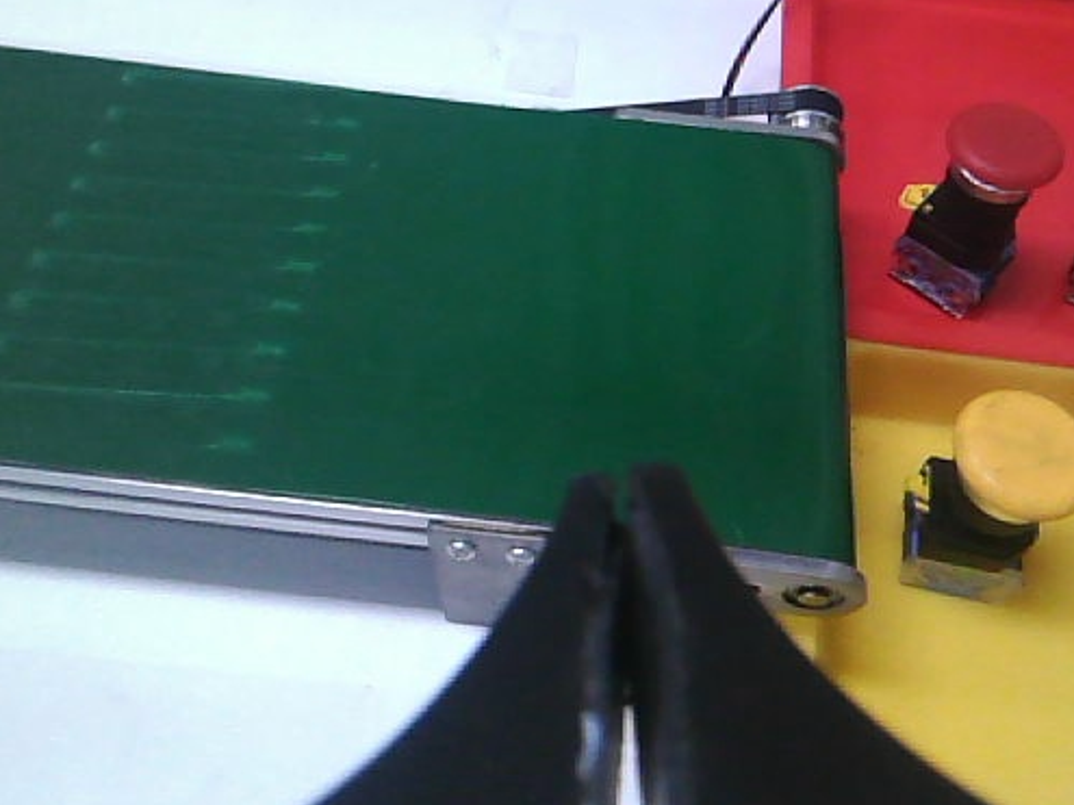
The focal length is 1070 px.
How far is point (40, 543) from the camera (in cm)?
33.2
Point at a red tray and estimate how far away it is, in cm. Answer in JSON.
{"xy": [929, 7], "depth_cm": 51.7}
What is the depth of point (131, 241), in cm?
32.0
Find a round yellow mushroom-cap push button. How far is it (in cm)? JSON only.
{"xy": [1025, 456], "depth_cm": 28.7}
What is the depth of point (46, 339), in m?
0.299
